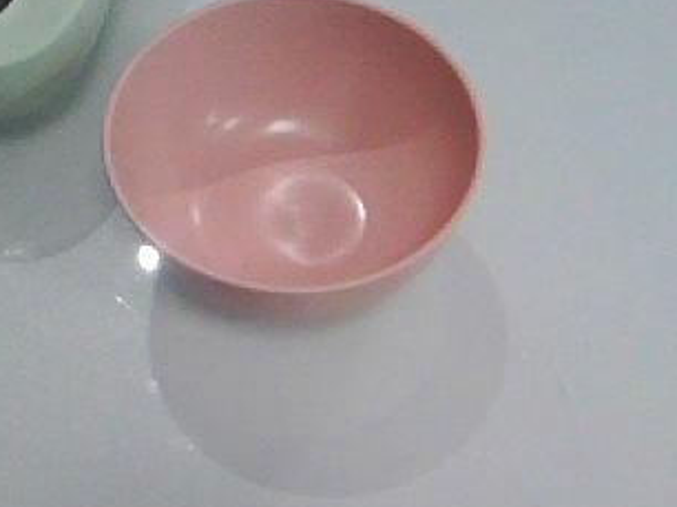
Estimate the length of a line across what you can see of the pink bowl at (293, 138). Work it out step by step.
True size ≈ 13.4 cm
Opposite edges: (105, 143), (481, 143)
Apparent size = 481 − 105 = 376 px
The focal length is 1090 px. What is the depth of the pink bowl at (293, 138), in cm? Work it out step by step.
Distance = focal length × true size ÷ apparent size = 1090 × 13.4 ÷ 376 = 38.8 cm
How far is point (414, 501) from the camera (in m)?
0.387
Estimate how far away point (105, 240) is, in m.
0.432
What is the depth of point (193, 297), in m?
0.422
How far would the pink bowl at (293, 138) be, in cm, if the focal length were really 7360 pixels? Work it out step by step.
Distance = focal length × true size ÷ apparent size = 7360 × 13.4 ÷ 376 = 262.3 cm
